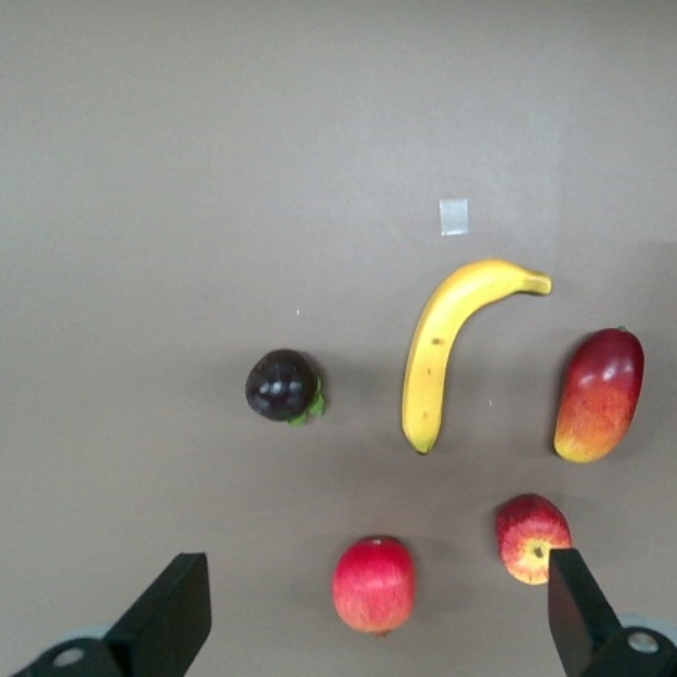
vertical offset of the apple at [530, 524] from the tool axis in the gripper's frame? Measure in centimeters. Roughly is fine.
Down 11 cm
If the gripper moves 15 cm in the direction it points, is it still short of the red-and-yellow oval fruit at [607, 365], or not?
Yes
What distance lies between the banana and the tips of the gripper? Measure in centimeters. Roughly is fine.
34 cm
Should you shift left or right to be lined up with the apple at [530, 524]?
Right
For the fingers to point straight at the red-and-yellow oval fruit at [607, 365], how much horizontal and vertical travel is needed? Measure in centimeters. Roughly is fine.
Right 16 cm; up 2 cm
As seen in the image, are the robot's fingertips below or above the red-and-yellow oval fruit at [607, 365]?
Below
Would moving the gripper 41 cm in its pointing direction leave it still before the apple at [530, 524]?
No
